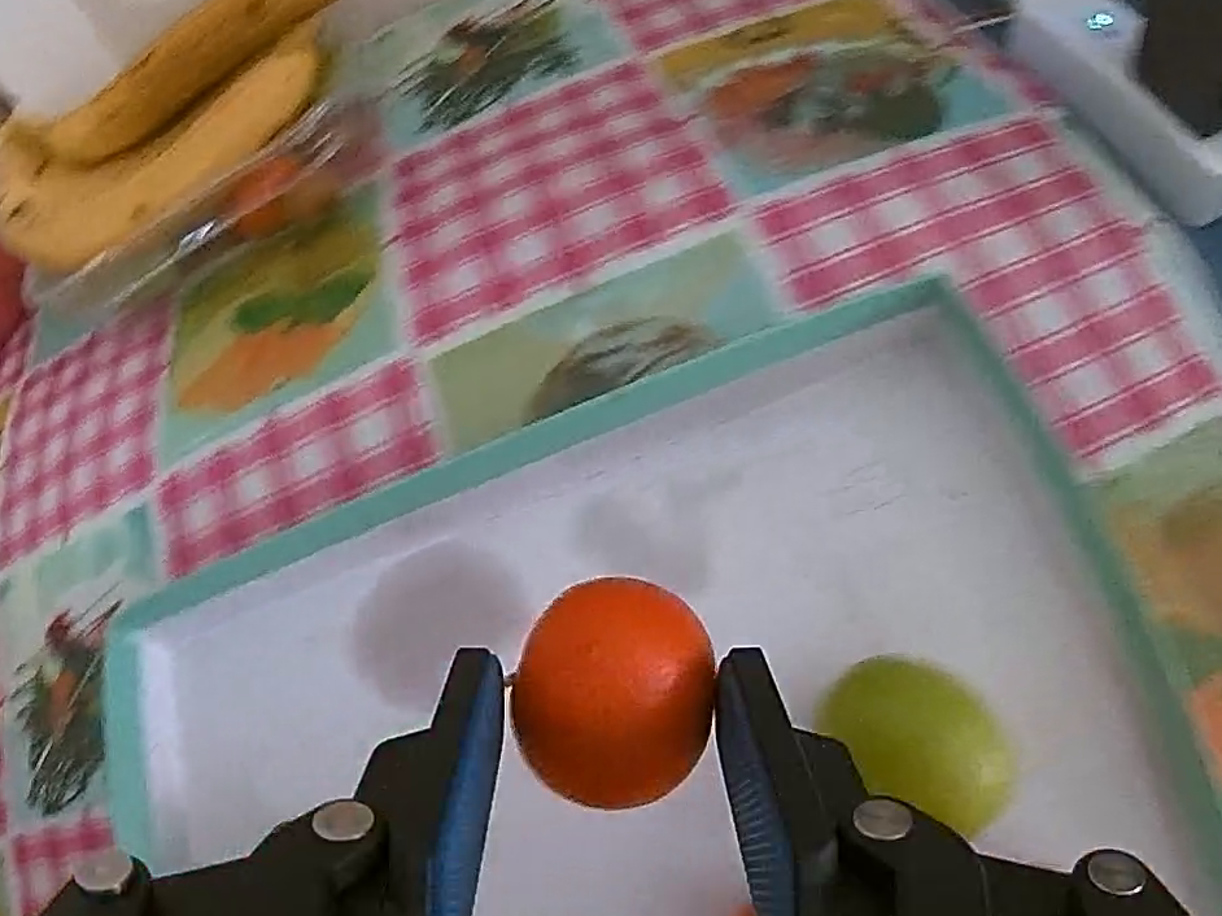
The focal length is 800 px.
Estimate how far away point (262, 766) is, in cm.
22.4
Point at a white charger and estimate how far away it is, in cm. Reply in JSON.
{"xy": [1076, 35], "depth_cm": 23.1}
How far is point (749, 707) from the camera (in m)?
0.097
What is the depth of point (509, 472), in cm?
22.7
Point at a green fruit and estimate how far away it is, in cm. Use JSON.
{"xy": [925, 744], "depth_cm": 15.0}
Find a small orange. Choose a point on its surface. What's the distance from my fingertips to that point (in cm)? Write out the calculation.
Where the fingertips would meet: pixel (607, 687), depth ≈ 12.9 cm
Small orange: pixel (615, 667), depth ≈ 10.3 cm
Forward = object depth − fingertip depth = 10.3 − 12.9 = -2.6 cm
Right of the fingertips ≈ 0.1 cm
Down from the fingertips ≈ -1.0 cm
Distance = √(forward² + right² + down²) = √((-2.6)² + 0.1² + (-1.0)²) = 2.8 cm
